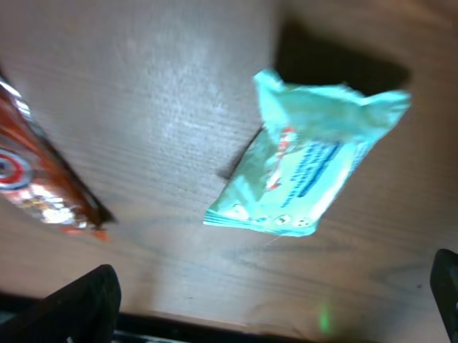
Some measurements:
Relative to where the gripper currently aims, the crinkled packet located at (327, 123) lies 0.031 metres to the right and 0.028 metres up.
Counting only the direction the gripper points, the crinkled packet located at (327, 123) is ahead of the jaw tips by 0.081 metres.
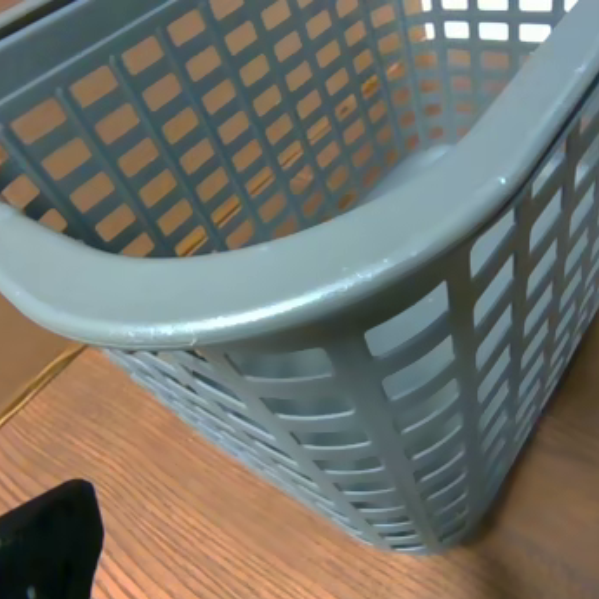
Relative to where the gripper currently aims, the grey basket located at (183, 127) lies 0.119 metres to the left and 0.019 metres up.
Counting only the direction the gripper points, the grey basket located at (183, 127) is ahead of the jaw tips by 0.317 metres.
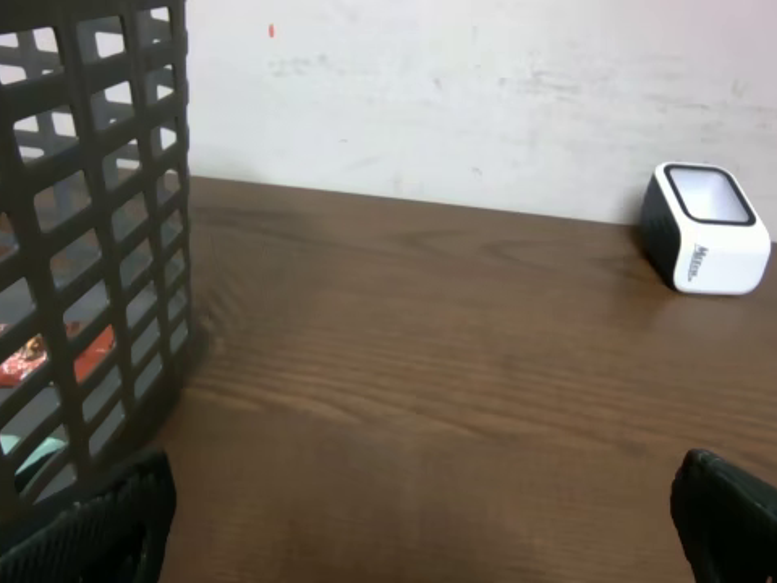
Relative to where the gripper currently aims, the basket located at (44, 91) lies 0.111 metres to the left and 0.058 metres up.
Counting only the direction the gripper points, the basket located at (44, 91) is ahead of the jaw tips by 0.093 metres.
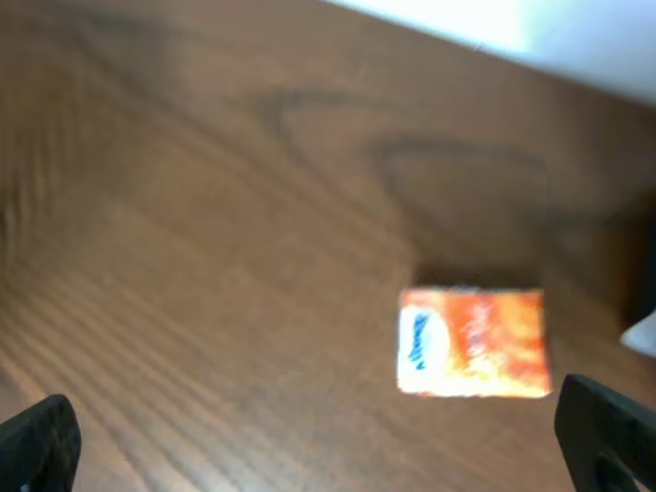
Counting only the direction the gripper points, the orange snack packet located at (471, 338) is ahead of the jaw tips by 0.139 metres.
